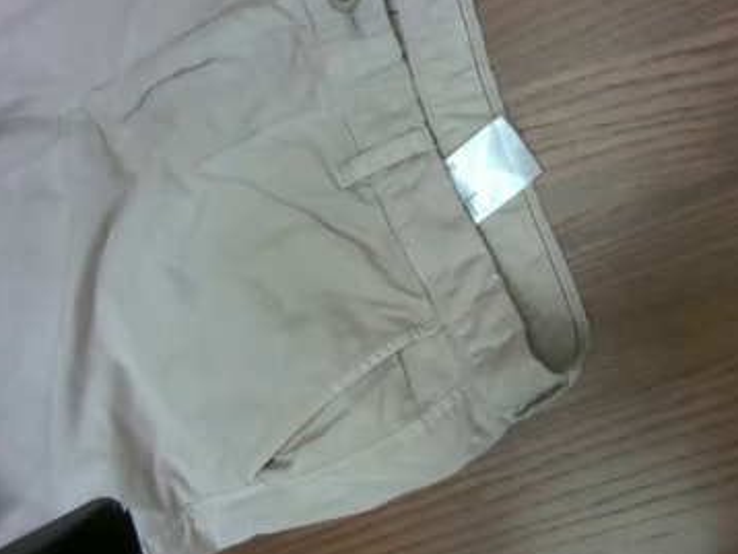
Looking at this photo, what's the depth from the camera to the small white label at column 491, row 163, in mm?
354 mm.

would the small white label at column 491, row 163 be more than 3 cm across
Yep.

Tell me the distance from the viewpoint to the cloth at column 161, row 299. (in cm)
40.3 cm.

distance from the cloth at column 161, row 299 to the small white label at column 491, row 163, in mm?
215 mm.

